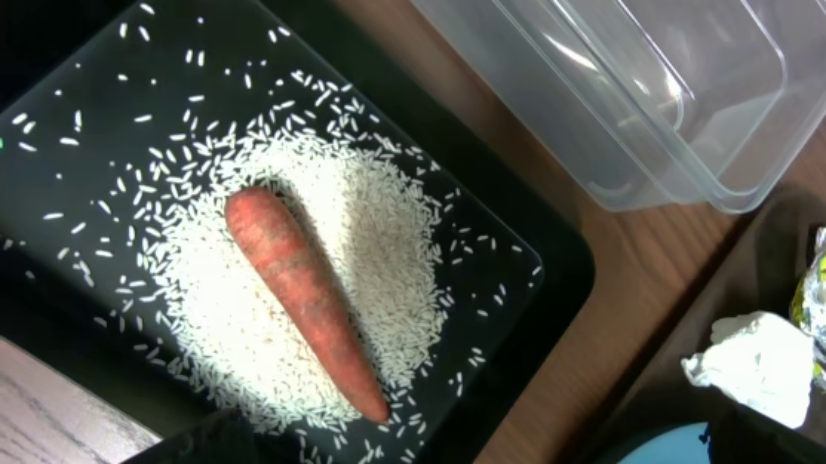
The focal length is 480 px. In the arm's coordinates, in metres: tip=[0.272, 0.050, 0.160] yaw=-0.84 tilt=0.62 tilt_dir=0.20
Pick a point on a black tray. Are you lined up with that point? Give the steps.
Black tray: pixel (45, 303)
Going straight down, the gripper lands at: (366, 346)
Error right in the image ≈ -0.138 m
Error up in the image ≈ 0.022 m
Image right, in the arm's axes = (cos(yaw), sin(yaw)) = (cos(-0.84), sin(-0.84)) = (0.667, -0.745)
Image up, in the arm's axes = (-sin(yaw), cos(yaw)) = (0.745, 0.667)
Move = error right × image right + error up × image up = -0.138 × (0.667, -0.745) + 0.022 × (0.745, 0.667) = (-0.076, 0.117) m
Target = tip + move = (0.272, 0.050) + (-0.076, 0.117) = (0.196, 0.167) m
Length of the move = √((-0.076)² + 0.117²) = 0.140 m
Lined up (within 0.02 m)? 0.140 ≥ 0.02, so no
